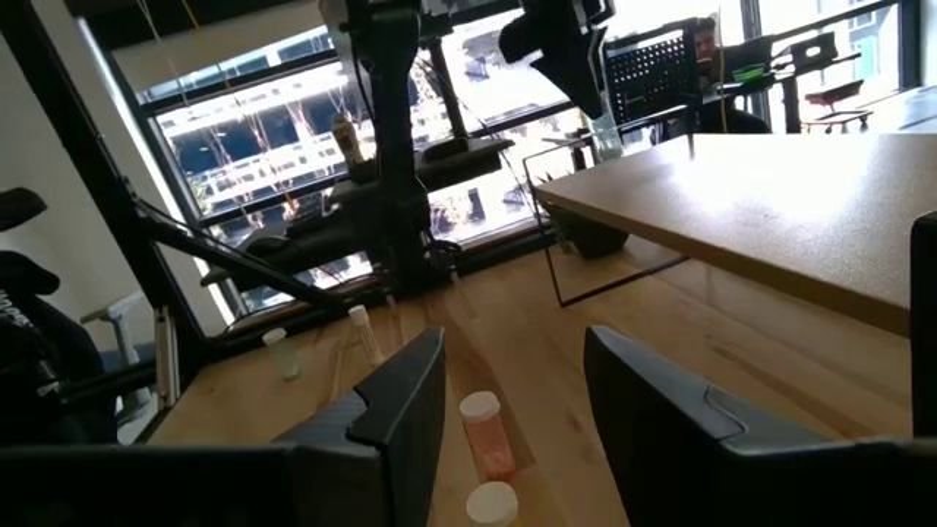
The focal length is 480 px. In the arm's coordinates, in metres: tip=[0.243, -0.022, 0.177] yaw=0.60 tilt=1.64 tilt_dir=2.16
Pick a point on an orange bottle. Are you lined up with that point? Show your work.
Orange bottle: pixel (486, 431)
Spot straight below the gripper: below the image
Offset right in the image: about -0.048 m
Offset up in the image: about 0.178 m
Image right, in the arm's axes = (cos(yaw), sin(yaw)) = (cos(0.60), sin(0.60)) = (0.825, 0.565)
Image up, in the arm's axes = (-sin(yaw), cos(yaw)) = (-0.565, 0.825)
Move = offset right * image right + offset up * image up = -0.048 * (0.825, 0.565) + 0.178 * (-0.565, 0.825) = (-0.140, 0.120) m
New position = tip + move = (0.243, -0.022) + (-0.140, 0.120) = (0.103, 0.098) m
Distance to move = sqrt((-0.140)^2 + 0.120^2) = 0.184 m
Lined up (within 0.02 m)? 0.184 >= 0.02, so no
